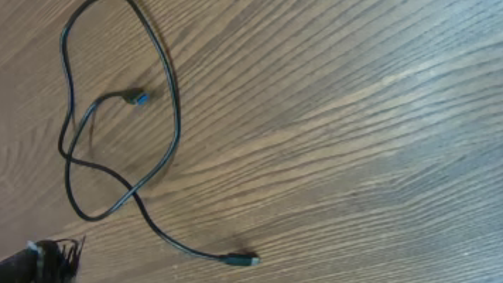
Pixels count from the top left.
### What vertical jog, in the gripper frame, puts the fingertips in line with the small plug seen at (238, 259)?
Down 24.1 cm.

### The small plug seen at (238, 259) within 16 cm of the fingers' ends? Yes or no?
No.

